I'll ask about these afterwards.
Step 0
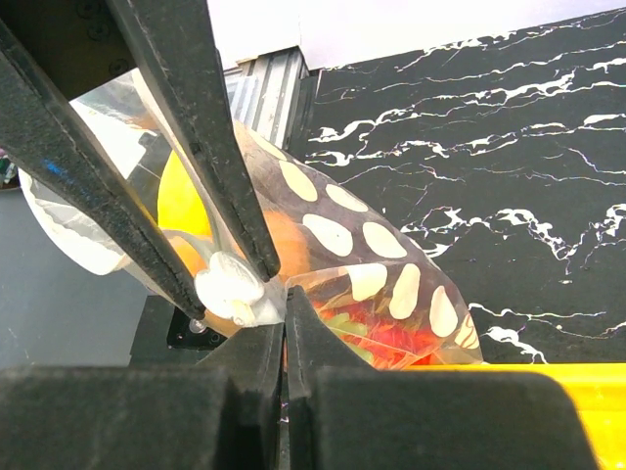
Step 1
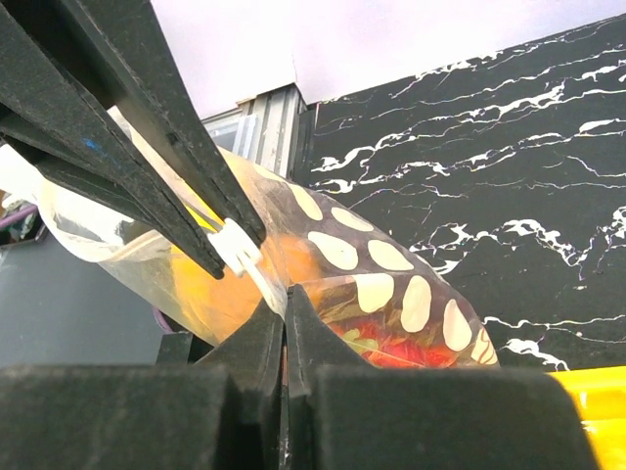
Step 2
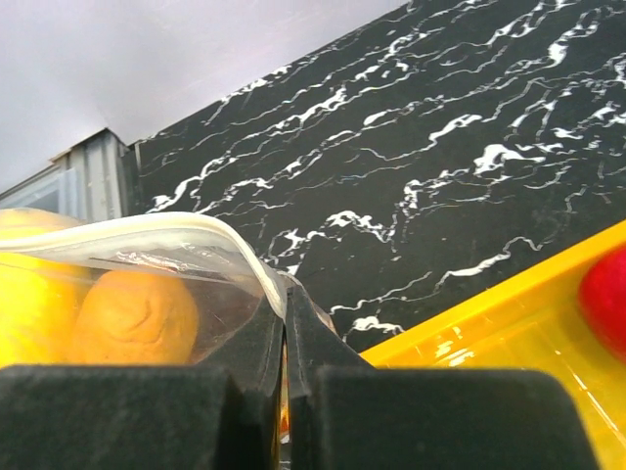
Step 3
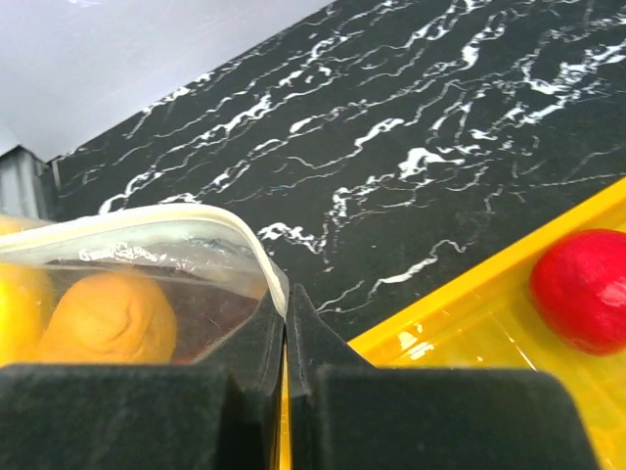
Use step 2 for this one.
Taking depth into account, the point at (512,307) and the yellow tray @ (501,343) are 43 mm apart.
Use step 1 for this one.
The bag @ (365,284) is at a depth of 183 mm.
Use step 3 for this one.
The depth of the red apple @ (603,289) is 252 mm.
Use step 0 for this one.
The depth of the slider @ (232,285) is 102 mm.
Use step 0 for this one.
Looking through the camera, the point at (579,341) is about 305 mm away.
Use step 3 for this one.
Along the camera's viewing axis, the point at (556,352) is 307 mm out.
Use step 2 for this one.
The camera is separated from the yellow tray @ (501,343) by 322 mm.
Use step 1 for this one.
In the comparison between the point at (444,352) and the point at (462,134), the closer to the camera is the point at (444,352).
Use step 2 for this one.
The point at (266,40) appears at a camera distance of 549 mm.
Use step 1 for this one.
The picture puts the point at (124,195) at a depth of 129 mm.
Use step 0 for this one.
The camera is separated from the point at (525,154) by 398 mm.
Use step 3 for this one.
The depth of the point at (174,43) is 515 mm.
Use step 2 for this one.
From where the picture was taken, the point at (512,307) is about 293 mm away.
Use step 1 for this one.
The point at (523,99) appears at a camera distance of 449 mm.
